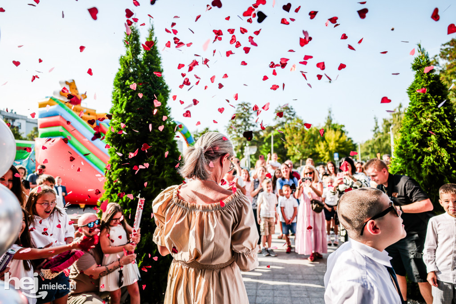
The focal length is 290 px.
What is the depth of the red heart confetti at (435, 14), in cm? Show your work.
Edges: (435, 7), (437, 21)
Physical span: about 11.0 cm
Span in pixels = sqrt((437 - 435)^2 + (21 - 7)^2) = 14 px
Depth = focal length * physical span / span in pixels = 290 * 11.0 / 14 = 227.9 cm
